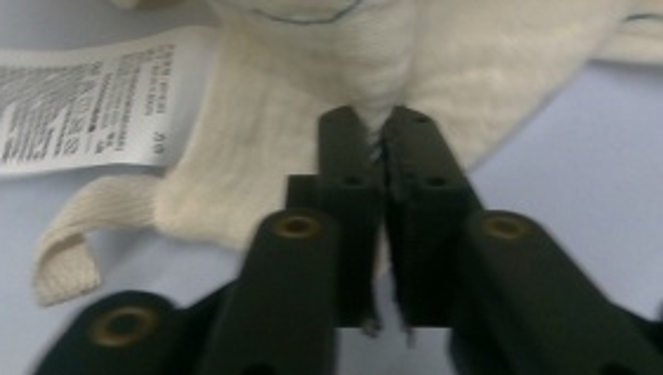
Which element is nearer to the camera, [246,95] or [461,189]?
[461,189]

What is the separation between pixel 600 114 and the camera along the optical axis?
4.57 inches

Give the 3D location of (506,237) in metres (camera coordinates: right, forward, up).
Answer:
(0.024, 0.071, -0.007)

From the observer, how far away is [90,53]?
114 mm

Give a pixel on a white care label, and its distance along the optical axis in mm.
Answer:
(3, 102), 113 mm

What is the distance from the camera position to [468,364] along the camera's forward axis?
0.08 metres

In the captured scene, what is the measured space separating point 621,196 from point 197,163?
9.5cm

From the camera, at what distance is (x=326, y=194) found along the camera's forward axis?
7.9 centimetres

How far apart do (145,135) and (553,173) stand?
9.3cm

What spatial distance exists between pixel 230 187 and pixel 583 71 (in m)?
0.08

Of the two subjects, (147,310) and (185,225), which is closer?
(147,310)

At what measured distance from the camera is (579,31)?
0.10 meters

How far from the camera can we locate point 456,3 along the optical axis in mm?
102

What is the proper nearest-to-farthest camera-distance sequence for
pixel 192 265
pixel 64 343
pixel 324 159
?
1. pixel 64 343
2. pixel 324 159
3. pixel 192 265

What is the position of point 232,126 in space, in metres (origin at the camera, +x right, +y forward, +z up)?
(-0.020, 0.101, 0.012)

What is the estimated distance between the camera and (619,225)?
0.12 meters

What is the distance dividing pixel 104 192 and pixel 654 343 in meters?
0.09

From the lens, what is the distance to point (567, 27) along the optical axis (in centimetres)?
10.3
